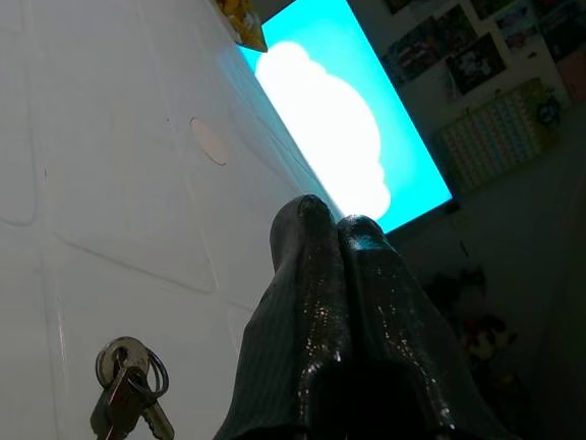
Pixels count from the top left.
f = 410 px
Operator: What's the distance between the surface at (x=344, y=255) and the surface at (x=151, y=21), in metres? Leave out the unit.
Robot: 0.354
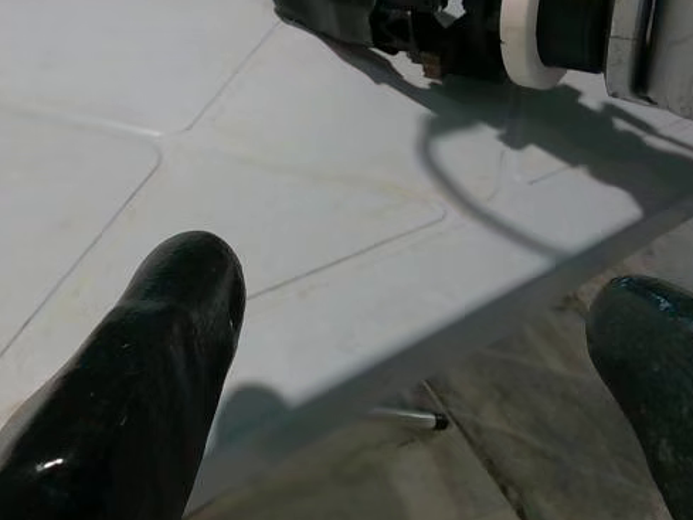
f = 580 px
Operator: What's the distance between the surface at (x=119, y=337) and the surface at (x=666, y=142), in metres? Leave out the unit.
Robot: 0.236
